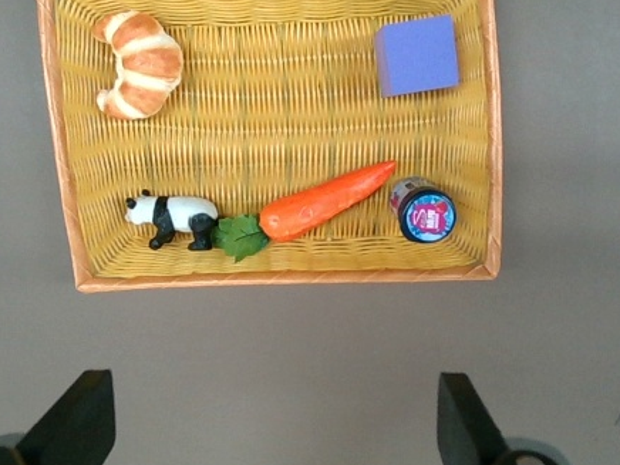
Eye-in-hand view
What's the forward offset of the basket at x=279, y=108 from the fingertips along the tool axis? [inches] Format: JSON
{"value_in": 15.5}
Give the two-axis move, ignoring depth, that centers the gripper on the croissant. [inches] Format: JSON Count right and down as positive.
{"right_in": -5.3, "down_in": -6.3}
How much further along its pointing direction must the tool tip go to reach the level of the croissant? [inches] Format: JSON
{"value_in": 13.5}
